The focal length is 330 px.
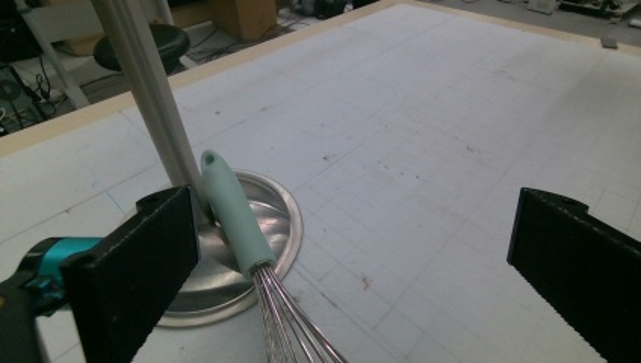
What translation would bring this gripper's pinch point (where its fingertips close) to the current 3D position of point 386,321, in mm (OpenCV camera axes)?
(32, 81, 93)

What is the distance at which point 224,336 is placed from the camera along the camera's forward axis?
0.659ft

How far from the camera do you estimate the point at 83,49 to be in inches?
81.41

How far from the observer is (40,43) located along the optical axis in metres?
1.51

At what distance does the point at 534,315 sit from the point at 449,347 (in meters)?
0.06

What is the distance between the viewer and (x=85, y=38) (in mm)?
2037

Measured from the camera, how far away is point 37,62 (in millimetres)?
1812

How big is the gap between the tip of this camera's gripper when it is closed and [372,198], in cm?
17.5

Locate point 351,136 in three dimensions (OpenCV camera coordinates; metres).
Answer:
(0.033, -0.048, 0.350)

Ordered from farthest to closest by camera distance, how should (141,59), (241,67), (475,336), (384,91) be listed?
(241,67), (384,91), (475,336), (141,59)

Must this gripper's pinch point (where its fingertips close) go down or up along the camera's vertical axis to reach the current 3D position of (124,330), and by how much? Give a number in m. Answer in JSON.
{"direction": "down", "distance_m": 0.020}

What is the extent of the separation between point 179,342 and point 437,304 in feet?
0.54

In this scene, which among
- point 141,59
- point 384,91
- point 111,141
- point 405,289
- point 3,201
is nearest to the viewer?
point 141,59

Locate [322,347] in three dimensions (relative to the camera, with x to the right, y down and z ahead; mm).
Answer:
(1, 98, 194)

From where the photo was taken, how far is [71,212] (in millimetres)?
277

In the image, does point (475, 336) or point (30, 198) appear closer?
point (475, 336)

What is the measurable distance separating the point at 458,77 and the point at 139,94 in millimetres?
407

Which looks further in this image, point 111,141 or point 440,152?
point 111,141

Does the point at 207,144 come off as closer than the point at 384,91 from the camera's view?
Yes

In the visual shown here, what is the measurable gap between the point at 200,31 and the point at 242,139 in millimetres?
2427

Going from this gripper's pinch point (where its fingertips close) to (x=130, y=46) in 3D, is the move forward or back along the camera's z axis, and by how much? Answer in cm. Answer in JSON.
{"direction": "forward", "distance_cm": 3.8}

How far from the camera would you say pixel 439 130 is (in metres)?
0.36

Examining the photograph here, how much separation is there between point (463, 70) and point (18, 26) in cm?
224.2

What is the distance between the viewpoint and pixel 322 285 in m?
0.23

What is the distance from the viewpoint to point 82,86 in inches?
71.33

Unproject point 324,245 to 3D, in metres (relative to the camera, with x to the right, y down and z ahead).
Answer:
(0.003, 0.049, 0.250)

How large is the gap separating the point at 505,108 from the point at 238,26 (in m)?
2.15
